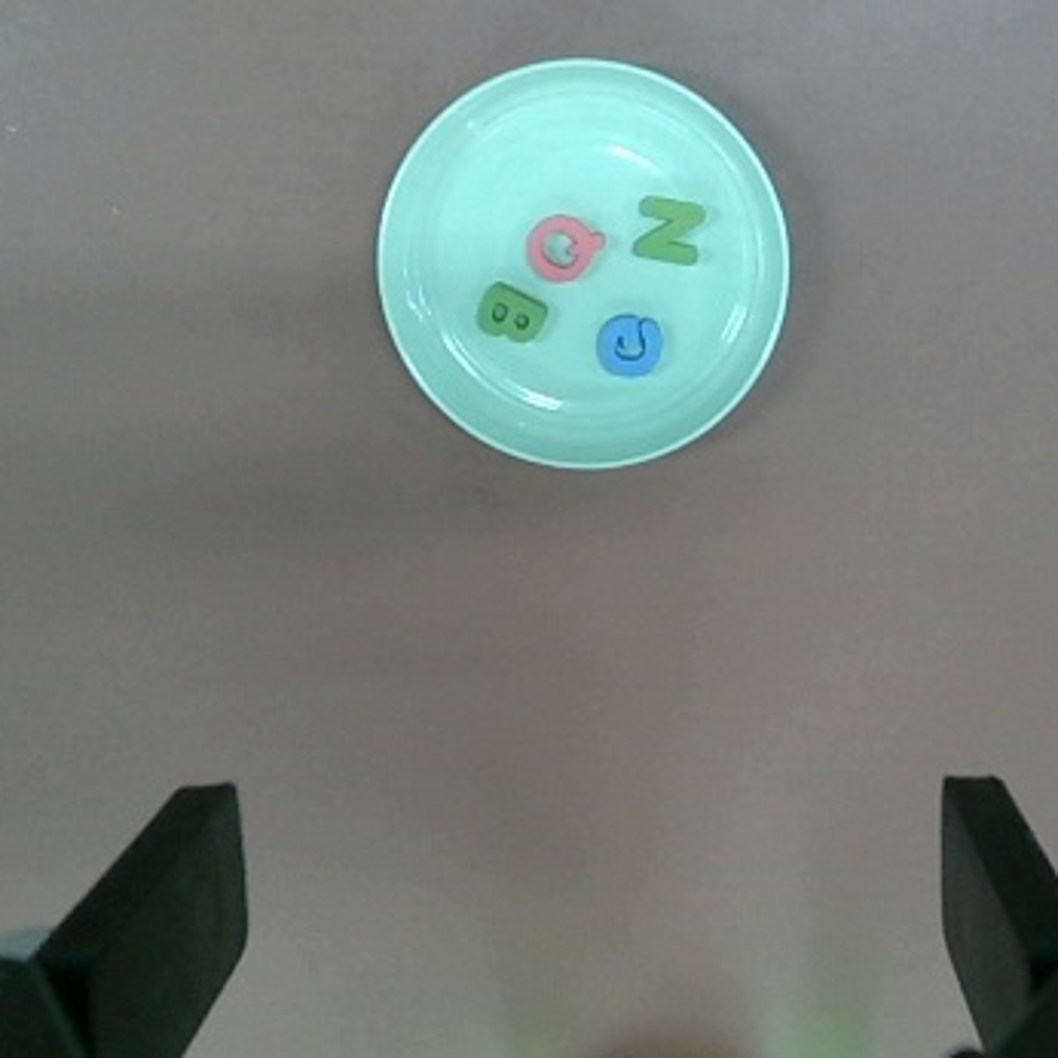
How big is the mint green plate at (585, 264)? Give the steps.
Actual span ≈ 19.6 cm
Opposite edges: (380, 264), (787, 264)
Span in the image = 787 - 380 = 407 px
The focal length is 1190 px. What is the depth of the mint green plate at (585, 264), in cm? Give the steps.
Depth = focal length * actual span / span in the image = 1190 * 19.6 / 407 = 57.3 cm
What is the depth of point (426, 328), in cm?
58.7
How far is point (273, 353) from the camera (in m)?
0.607
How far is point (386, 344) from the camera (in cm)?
60.4
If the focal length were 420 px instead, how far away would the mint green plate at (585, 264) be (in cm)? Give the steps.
Depth = focal length * actual span / span in the image = 420 * 19.6 / 407 = 20.2 cm
